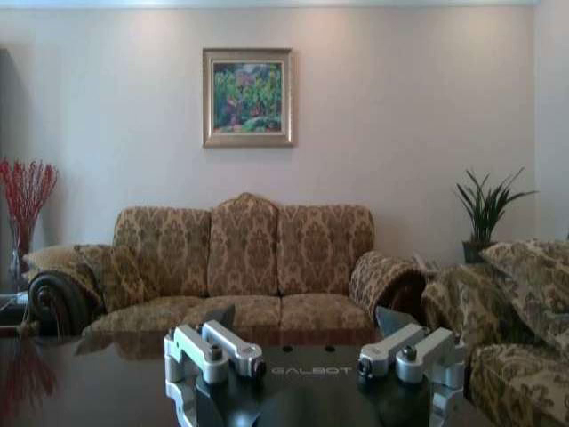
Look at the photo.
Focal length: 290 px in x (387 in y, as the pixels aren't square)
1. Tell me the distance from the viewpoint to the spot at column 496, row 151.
The depth is 261.0cm.
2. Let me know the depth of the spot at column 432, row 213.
About 257.9cm from the camera.
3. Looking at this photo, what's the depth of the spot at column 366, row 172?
257.9cm, roughly.
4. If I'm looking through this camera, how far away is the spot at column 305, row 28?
The depth is 259.5cm.
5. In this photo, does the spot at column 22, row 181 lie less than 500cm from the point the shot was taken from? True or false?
true
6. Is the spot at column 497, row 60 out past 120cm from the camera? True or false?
true
